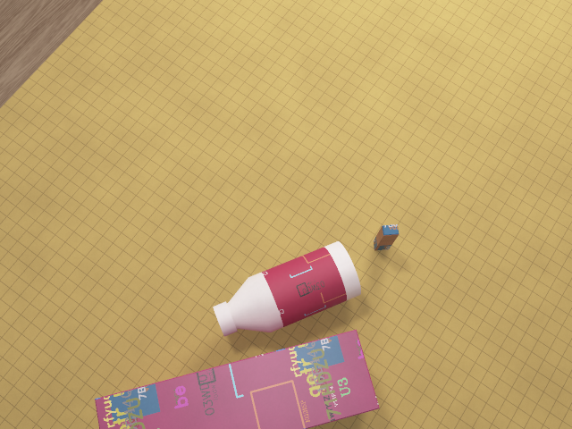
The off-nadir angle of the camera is 18°.
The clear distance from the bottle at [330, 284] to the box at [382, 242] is 3.8cm.
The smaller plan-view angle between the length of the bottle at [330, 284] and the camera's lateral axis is 23°.
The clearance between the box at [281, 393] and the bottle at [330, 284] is 2.3cm.
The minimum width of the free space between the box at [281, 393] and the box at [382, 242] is 9.7cm.
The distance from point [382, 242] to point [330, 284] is 7.5cm.
